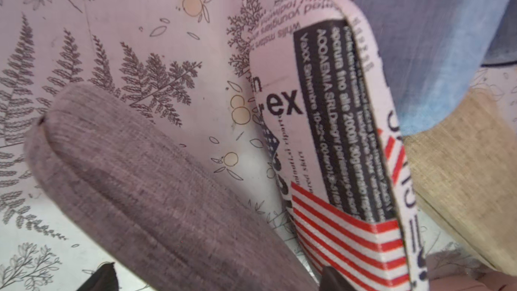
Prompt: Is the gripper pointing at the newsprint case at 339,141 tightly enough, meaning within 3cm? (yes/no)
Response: no

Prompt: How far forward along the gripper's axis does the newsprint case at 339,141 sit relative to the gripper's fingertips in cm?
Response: approx. 2.1cm

